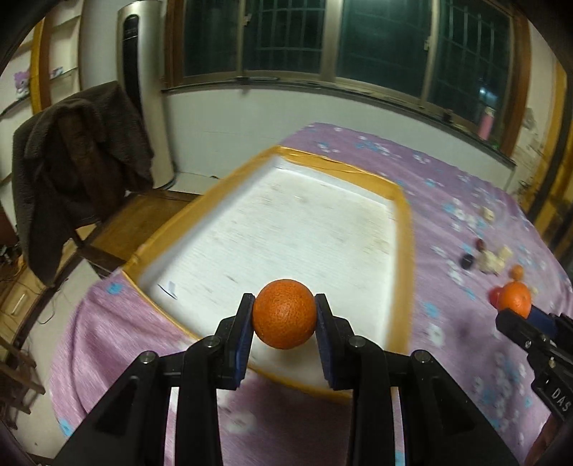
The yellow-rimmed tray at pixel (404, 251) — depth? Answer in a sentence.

The depth is 218 mm.

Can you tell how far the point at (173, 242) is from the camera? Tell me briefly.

Estimated at 199 mm.

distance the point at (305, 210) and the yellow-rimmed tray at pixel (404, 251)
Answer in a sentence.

That's roughly 135 mm.

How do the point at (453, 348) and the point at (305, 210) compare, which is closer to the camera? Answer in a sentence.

I'd say the point at (453, 348).

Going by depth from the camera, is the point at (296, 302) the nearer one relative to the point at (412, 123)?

Yes.

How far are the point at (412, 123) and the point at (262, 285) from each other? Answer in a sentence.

My estimate is 1302 mm.

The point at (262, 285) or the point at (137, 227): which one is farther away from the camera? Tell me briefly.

The point at (137, 227), by depth.

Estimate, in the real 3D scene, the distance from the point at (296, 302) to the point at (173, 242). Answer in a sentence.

It comes to 152 mm.

